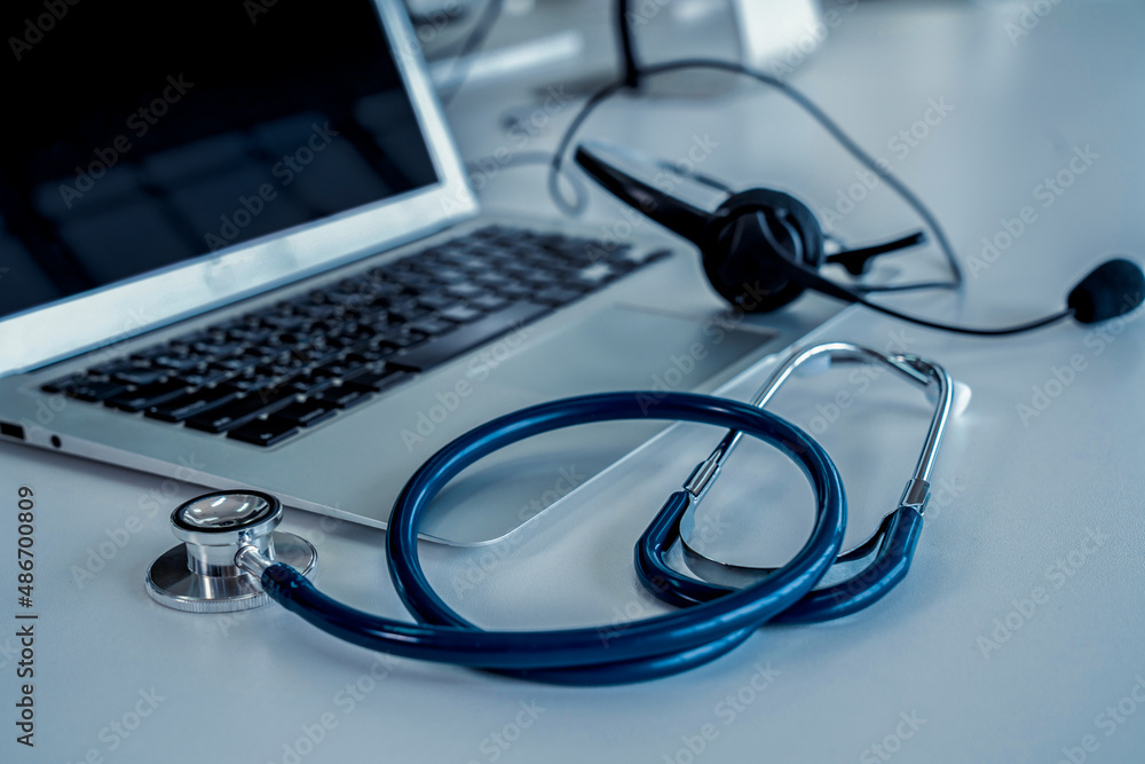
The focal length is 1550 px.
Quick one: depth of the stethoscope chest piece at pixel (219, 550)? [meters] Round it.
0.41 meters
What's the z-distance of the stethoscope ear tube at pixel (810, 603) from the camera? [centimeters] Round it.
40 centimeters
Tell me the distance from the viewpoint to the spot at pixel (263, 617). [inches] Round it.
16 inches
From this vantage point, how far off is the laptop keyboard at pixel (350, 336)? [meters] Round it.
0.58 meters
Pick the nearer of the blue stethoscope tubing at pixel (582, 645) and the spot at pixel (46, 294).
the blue stethoscope tubing at pixel (582, 645)
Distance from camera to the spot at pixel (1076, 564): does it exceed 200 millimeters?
yes
